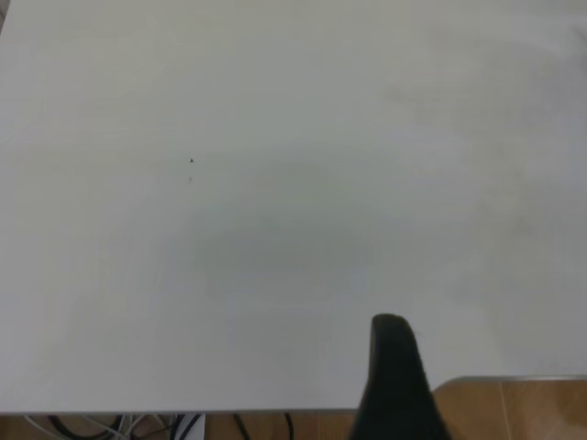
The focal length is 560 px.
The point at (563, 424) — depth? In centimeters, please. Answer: 113
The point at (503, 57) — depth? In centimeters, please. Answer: 62
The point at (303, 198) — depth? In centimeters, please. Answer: 54
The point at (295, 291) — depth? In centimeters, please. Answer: 50
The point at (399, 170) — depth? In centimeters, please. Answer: 55
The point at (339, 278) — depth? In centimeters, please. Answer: 50
